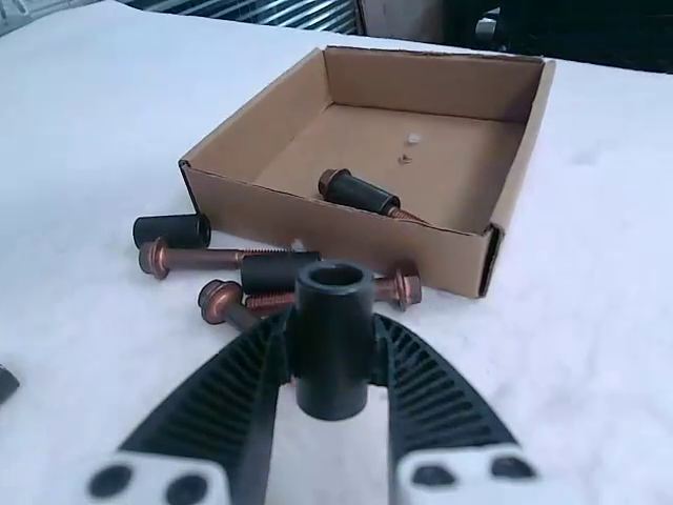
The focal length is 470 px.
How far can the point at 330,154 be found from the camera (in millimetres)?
303

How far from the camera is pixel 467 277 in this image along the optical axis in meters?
0.197

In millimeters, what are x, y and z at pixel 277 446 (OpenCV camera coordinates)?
(-24, 66, 162)

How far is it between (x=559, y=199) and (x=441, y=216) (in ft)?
0.219

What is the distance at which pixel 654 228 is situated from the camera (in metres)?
0.238

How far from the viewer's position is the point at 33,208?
0.271 metres

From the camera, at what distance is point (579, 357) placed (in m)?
0.184

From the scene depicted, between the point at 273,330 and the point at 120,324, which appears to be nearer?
the point at 273,330

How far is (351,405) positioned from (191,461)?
0.171 ft

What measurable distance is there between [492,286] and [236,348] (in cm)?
13.7

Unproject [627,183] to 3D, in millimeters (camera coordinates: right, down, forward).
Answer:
(157, -39, 268)

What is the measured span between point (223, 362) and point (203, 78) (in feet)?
1.179

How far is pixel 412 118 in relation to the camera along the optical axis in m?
0.333

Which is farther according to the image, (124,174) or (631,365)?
(124,174)

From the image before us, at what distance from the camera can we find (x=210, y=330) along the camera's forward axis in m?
0.201

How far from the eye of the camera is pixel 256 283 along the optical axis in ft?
0.673

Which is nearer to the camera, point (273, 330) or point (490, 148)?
point (273, 330)

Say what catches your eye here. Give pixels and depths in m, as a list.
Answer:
- upright sleeve (330,372): 0.117 m
